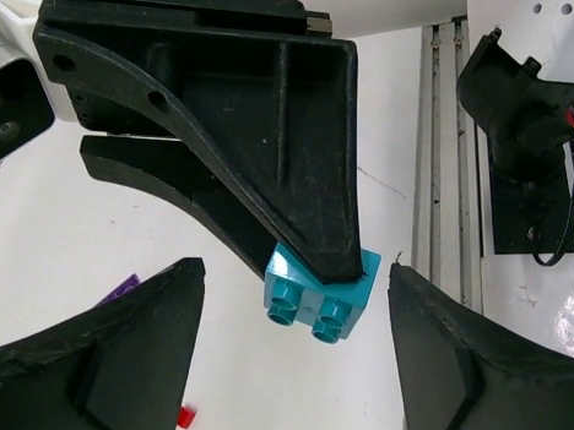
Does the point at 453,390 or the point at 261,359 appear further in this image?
the point at 261,359

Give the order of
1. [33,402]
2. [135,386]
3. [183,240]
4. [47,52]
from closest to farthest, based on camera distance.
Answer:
[33,402] → [135,386] → [47,52] → [183,240]

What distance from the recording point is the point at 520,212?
0.44 metres

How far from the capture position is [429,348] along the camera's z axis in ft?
0.31

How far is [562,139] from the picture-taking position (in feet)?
1.22

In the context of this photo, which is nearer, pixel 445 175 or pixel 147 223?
pixel 445 175

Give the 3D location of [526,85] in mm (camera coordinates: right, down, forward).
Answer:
(176, -95, 343)

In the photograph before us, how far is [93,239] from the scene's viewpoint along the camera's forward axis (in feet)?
2.13

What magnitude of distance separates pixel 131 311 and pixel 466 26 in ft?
2.12

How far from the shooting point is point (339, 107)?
0.523ft

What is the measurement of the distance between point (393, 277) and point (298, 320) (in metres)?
0.04

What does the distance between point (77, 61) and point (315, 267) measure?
0.10 metres

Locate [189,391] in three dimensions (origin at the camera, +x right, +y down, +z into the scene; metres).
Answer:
(-0.097, 0.175, 0.481)

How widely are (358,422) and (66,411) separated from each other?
0.38 m

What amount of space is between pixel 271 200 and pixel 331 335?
4.6 cm

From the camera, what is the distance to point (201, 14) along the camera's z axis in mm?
162

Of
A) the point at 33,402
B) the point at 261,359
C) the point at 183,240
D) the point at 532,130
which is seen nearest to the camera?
the point at 33,402

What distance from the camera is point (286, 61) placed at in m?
0.16

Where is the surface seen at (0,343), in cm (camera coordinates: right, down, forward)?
(-35.5, 16.0, 61.0)

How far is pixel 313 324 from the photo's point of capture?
0.15m

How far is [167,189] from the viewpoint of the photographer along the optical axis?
193mm

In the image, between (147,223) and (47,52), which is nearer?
(47,52)

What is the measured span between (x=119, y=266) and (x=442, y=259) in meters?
0.39
